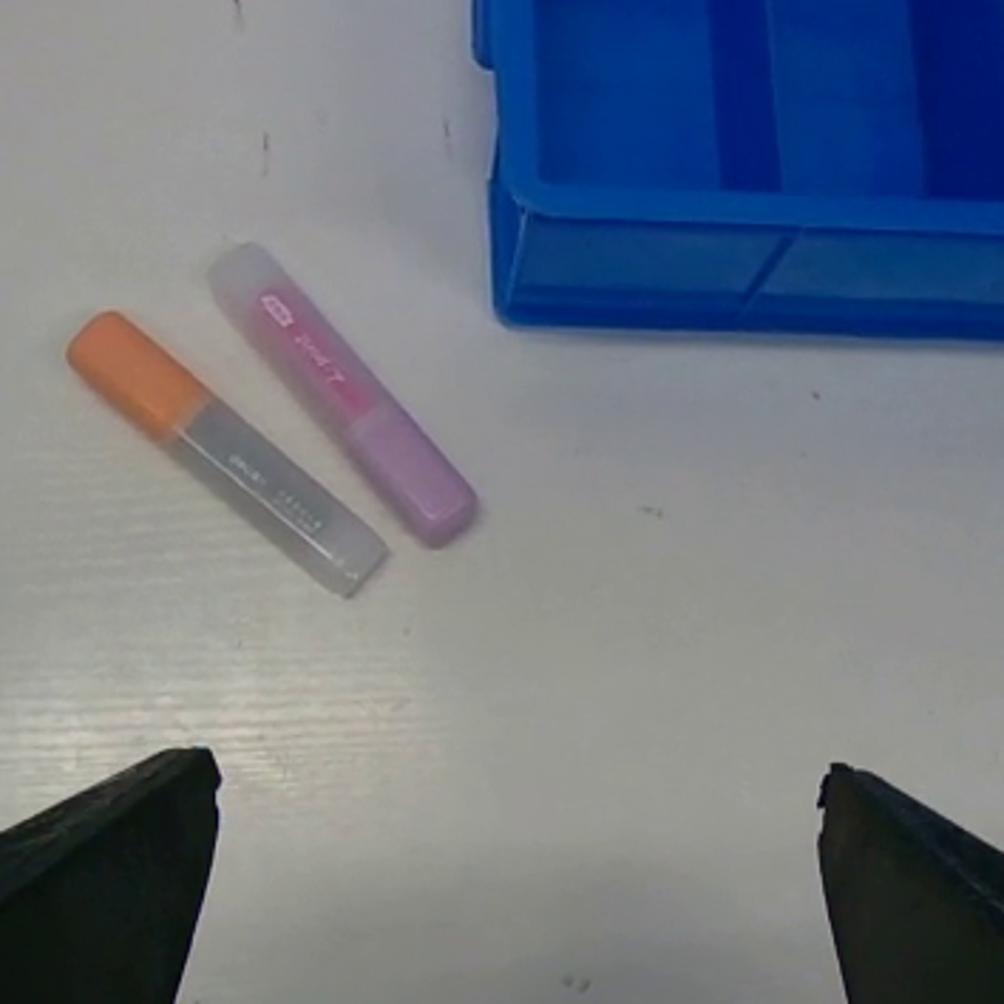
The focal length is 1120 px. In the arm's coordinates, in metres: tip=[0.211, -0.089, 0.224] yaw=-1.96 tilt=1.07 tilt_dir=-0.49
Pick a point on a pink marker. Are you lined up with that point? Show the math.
Pink marker: pixel (276, 316)
Spot straight below the gripper: (419, 831)
Gap right in the image ≈ -0.053 m
Gap up in the image ≈ 0.164 m
Image right, in the arm's axes = (cos(yaw), sin(yaw)) = (cos(-1.96), sin(-1.96)) = (-0.379, -0.925)
Image up, in the arm's axes = (-sin(yaw), cos(yaw)) = (0.925, -0.379)
Move = gap right × image right + gap up × image up = -0.053 × (-0.379, -0.925) + 0.164 × (0.925, -0.379) = (0.172, -0.013) m
New position = tip + move = (0.211, -0.089) + (0.172, -0.013) = (0.383, -0.102) m
Distance to move = √(0.172² + (-0.013)²) = 0.172 m
Lined up (within 0.02 m)? 0.172 ≥ 0.02, so no
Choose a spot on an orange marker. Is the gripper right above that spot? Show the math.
Orange marker: pixel (112, 353)
Spot straight below the gripper: (419, 831)
Gap right in the image ≈ -0.102 m
Gap up in the image ≈ 0.146 m
Image right, in the arm's axes = (cos(yaw), sin(yaw)) = (cos(-1.96), sin(-1.96)) = (-0.379, -0.925)
Image up, in the arm's axes = (-sin(yaw), cos(yaw)) = (0.925, -0.379)
Move = gap right × image right + gap up × image up = -0.102 × (-0.379, -0.925) + 0.146 × (0.925, -0.379) = (0.174, 0.039) m
New position = tip + move = (0.211, -0.089) + (0.174, 0.039) = (0.385, -0.050) m
Distance to move = √(0.174² + 0.039²) = 0.178 m
Lined up (within 0.02 m)? 0.178 ≥ 0.02, so no
